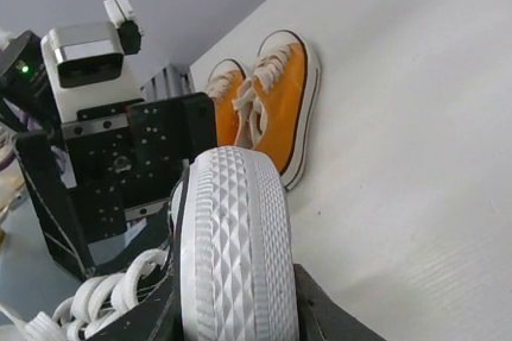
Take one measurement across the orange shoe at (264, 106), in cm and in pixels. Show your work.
Physical size: about 8.7 cm
Edges: (236, 101), (309, 114)
Size in the image = sqrt((309 - 236)^2 + (114 - 101)^2) = 74 px
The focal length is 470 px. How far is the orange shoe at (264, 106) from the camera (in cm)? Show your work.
Distance = focal length * physical size / size in the image = 470 * 8.7 / 74 = 55.3 cm
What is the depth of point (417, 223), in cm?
39.8
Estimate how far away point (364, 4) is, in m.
0.602
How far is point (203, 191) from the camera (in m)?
0.116
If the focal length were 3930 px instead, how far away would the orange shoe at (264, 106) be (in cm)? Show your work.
Distance = focal length * physical size / size in the image = 3930 * 8.7 / 74 = 462.0 cm
